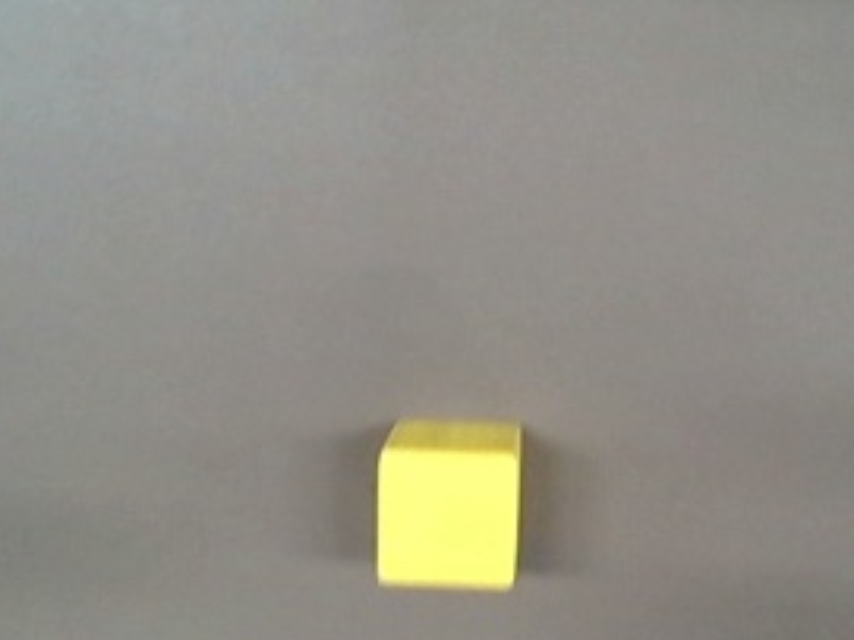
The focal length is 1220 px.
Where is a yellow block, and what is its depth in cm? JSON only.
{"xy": [445, 471], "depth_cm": 42.9}
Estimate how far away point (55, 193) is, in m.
0.47
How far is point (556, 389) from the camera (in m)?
0.47
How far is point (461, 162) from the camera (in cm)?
45.9
